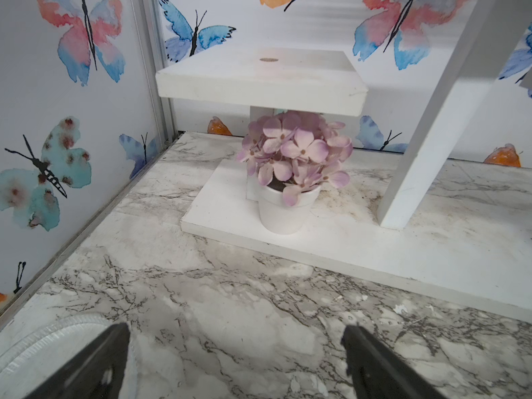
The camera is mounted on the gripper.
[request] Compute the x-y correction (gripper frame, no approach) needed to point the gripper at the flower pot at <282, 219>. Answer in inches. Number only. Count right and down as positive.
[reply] (1.9, 1.1)
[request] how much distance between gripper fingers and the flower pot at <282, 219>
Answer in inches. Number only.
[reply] 5.9
